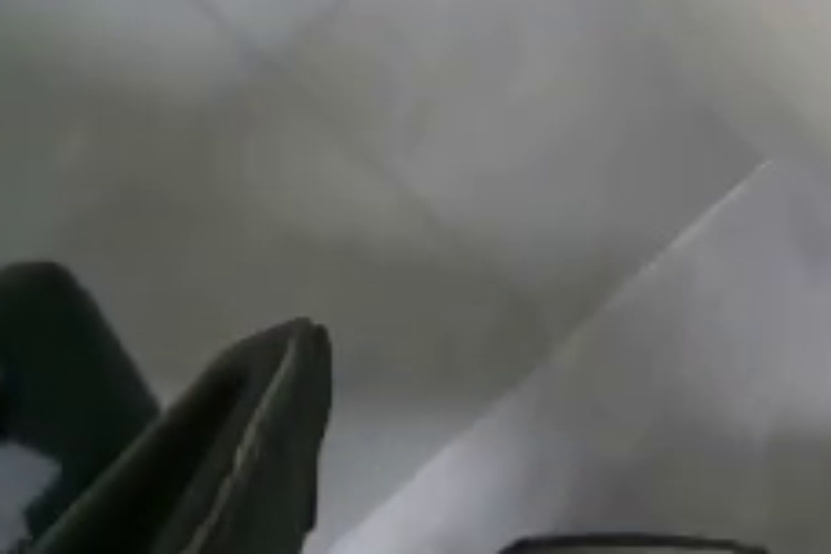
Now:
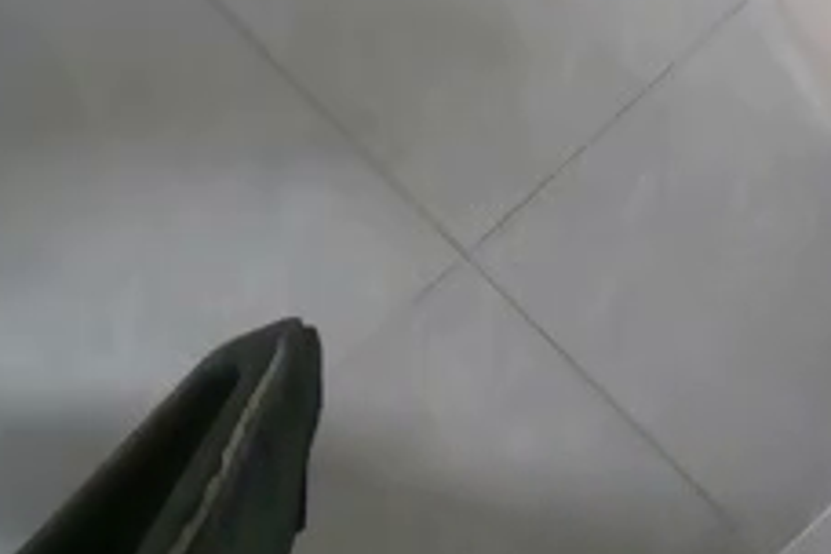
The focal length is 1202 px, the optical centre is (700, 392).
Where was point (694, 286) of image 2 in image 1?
[488, 76]
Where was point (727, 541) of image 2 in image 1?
[545, 301]
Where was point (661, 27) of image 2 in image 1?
out of view
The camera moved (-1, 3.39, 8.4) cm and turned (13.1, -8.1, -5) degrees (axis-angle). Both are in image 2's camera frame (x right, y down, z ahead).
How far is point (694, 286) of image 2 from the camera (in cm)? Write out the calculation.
Match in image 1: (488, 76)
Lens distortion: small
Without the rotation = (488, 76) rotated by (-13.1, 8.1, 5) degrees = (680, 351)
Parallax in y = 351 − 286 = 65 px
Pixels from centre = 351 − 392 = -41 px
Depth = (focal length × move down − pixels from centre × move ahead) ÷ parallax = (1202 × 3.39 − (-41) × 8.4) ÷ 65 = (4074.78 − (-344.4)) ÷ 65 = 4419.18 ÷ 65 = 68.0 cm
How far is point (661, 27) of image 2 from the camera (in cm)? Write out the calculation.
Match in image 1: out of view, so can't triangulate
Estimated depth ≈ 57.7 cm
